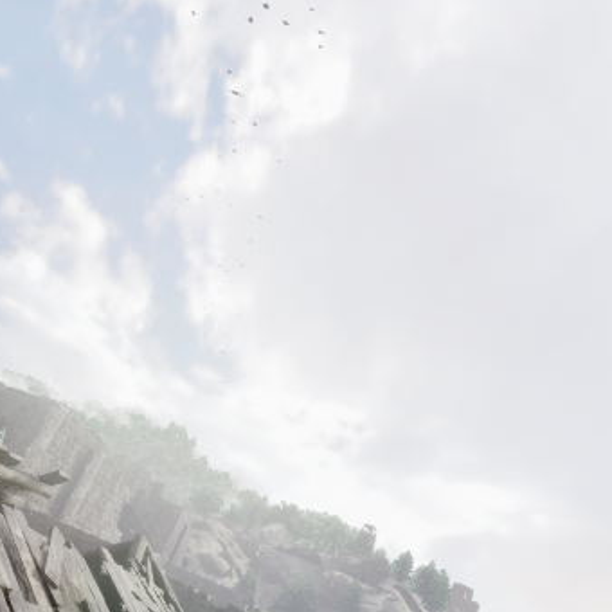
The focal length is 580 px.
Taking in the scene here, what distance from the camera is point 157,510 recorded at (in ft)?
197

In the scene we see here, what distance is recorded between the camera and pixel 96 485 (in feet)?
115

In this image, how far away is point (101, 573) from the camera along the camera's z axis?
40.0ft

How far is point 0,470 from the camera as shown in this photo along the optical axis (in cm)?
1134

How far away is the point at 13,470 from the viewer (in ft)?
38.4

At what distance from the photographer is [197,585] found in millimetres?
55777

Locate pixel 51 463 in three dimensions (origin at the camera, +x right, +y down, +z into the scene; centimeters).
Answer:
(-1511, 942, 3116)

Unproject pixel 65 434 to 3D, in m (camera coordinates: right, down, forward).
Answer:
(-14.49, 7.85, 32.01)

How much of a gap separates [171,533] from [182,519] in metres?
3.63

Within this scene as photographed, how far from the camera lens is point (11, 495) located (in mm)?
12640

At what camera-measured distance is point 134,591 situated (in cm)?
1265

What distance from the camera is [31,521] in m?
26.6

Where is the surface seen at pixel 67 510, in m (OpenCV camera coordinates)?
(-14.75, 12.73, 32.21)
